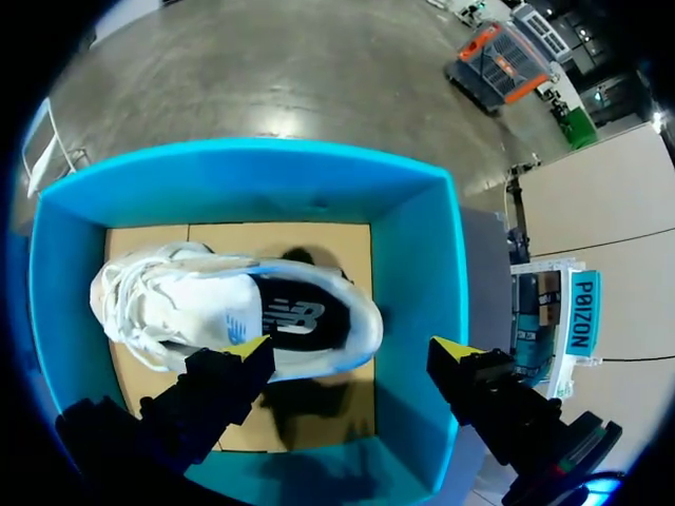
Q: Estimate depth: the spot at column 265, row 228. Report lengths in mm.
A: Somewhere near 222 mm.
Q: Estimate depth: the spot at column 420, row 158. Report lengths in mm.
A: Somewhere near 1351 mm.
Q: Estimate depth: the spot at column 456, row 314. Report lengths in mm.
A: Somewhere near 133 mm.
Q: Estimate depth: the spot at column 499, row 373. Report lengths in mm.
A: Somewhere near 64 mm.
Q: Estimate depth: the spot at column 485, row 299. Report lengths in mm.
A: Somewhere near 332 mm.
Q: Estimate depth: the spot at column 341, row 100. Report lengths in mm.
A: Somewhere near 1204 mm.
